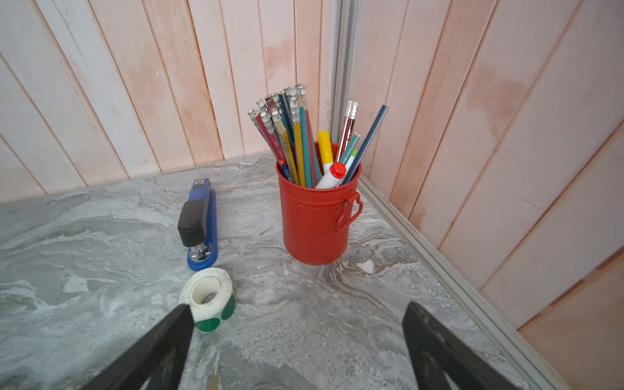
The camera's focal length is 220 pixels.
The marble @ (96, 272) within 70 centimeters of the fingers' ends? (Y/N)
Y

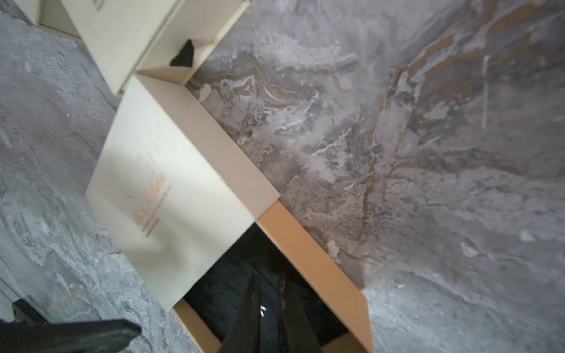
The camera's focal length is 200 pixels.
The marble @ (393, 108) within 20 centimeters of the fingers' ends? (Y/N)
Y

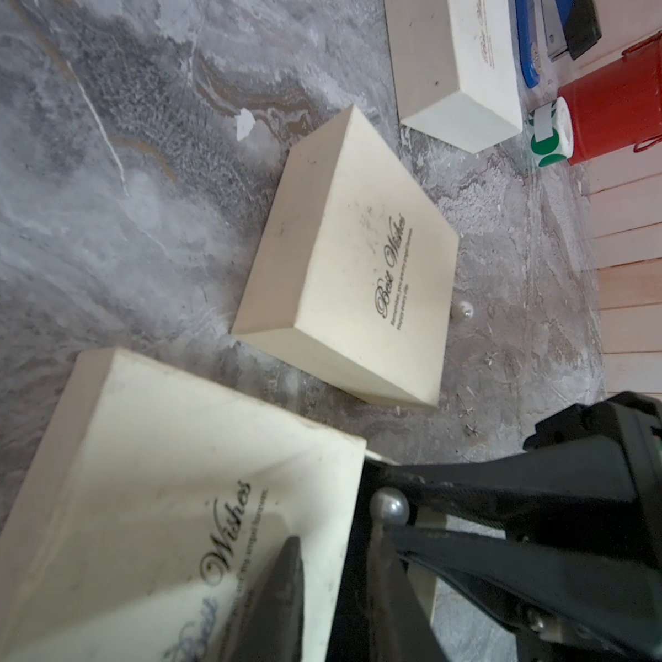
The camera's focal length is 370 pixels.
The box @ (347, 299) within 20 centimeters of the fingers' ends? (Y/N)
Y

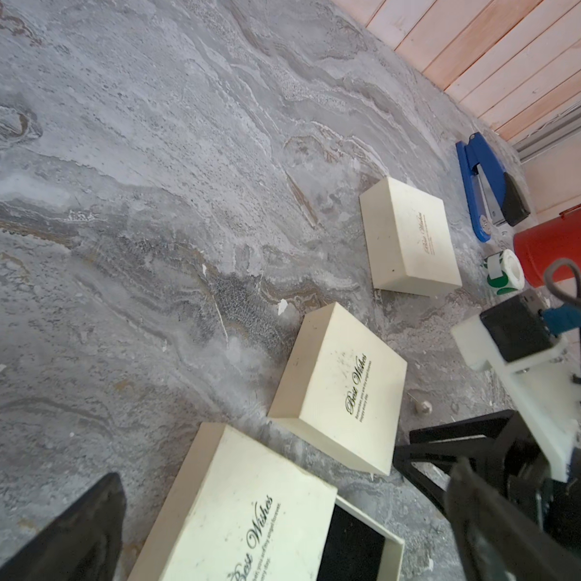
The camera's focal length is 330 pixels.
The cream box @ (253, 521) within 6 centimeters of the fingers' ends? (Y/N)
N

